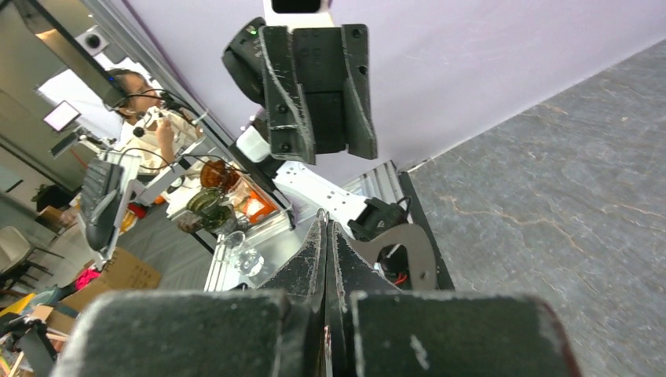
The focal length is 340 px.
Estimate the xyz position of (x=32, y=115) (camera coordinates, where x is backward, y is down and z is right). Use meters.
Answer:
(-3.990, -0.875, -3.560)

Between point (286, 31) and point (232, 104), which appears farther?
point (232, 104)

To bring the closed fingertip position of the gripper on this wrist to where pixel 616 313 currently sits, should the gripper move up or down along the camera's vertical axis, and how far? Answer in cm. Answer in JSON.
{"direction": "down", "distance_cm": 13.2}

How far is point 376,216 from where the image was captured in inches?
20.97

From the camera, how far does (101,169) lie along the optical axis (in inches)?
26.85

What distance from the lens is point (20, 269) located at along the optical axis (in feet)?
13.48

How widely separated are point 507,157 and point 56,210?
578.6 cm

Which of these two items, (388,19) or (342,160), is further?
(342,160)

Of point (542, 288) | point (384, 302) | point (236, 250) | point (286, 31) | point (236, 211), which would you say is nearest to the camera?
point (384, 302)

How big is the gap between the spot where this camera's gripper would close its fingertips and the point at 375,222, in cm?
38.7

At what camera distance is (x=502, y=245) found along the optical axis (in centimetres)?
54.3

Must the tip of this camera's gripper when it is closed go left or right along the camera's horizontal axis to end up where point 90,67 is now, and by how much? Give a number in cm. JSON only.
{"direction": "left", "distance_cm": 37.6}

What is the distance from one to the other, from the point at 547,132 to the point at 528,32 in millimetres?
216

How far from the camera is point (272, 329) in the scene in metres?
0.03

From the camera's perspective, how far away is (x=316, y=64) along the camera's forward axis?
0.27m

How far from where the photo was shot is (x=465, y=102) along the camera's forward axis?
2.537ft

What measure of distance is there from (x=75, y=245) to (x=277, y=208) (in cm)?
481.0

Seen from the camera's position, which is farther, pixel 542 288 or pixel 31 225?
pixel 31 225

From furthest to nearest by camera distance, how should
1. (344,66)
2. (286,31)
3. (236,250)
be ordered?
(236,250) → (344,66) → (286,31)

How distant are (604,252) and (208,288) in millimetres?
859

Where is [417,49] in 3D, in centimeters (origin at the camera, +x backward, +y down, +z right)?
(-69.8, -29.0, 17.8)

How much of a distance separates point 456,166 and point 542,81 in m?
0.28

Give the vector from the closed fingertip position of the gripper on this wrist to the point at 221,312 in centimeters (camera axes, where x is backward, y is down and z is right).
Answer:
(11.7, -0.6, -0.8)

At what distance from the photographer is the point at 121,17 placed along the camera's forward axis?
0.62 meters

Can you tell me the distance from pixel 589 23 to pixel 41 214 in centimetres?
591.2

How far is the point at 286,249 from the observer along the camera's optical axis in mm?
846

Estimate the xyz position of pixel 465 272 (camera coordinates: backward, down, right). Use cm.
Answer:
(-54.5, 13.4, 21.6)
